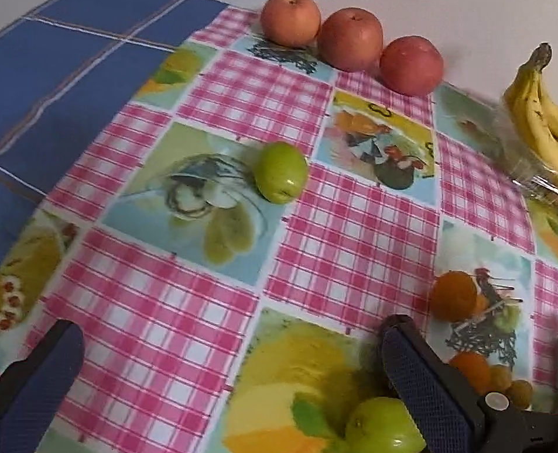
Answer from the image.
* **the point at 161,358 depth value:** 194 millimetres.
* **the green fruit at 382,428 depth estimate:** 167 millimetres.
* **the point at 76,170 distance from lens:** 247 millimetres.
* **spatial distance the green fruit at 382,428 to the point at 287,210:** 167 millimetres.
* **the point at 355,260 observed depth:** 259 millimetres.
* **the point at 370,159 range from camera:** 313 millimetres.
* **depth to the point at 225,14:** 425 millimetres.
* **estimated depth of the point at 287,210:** 269 millimetres.
